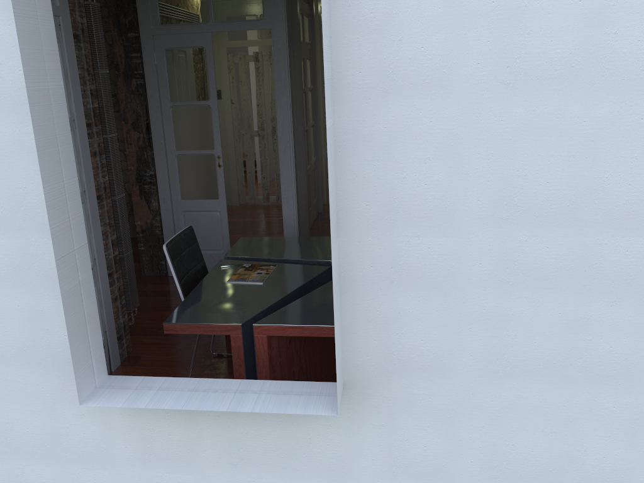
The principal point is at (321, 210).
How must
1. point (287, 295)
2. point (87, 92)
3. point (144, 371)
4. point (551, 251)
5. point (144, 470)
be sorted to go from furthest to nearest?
point (144, 371) → point (87, 92) → point (287, 295) → point (144, 470) → point (551, 251)

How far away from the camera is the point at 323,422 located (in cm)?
216

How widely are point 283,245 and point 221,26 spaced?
2.02 metres

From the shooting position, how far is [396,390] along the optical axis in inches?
81.9

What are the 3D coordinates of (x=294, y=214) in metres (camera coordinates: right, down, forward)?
(-0.25, 0.03, 4.98)

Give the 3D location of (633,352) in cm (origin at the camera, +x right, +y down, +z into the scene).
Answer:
(108, 49, 193)

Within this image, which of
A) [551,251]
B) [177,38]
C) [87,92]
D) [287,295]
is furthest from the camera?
[177,38]

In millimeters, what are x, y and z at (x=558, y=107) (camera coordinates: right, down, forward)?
(749, -326, 1761)

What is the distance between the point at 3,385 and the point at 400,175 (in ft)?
6.05

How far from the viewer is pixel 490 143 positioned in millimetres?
1815

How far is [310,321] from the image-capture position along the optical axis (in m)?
2.68

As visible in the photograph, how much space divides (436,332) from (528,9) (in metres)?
1.12

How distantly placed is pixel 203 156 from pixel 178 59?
0.85 meters

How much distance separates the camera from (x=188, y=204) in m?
5.08

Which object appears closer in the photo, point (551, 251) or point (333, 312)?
point (551, 251)

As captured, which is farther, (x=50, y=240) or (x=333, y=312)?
(x=333, y=312)

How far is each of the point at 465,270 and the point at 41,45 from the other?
1610 mm

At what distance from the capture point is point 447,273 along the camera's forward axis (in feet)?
6.37

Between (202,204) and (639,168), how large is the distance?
3.91 m

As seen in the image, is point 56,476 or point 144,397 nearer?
point 144,397

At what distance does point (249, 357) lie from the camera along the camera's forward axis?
2768 mm

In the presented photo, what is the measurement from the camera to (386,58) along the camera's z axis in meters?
1.79

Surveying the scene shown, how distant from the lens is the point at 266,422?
2187 mm
